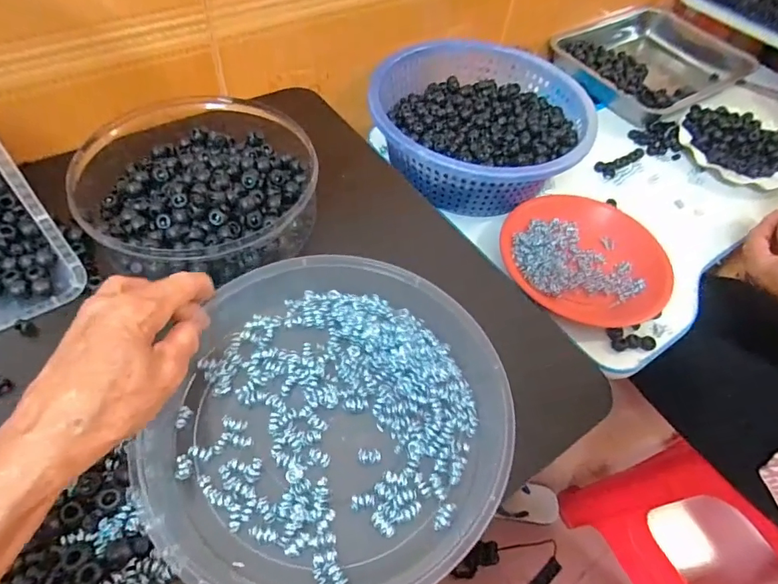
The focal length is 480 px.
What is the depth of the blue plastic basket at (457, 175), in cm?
62.2
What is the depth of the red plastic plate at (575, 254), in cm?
55.5
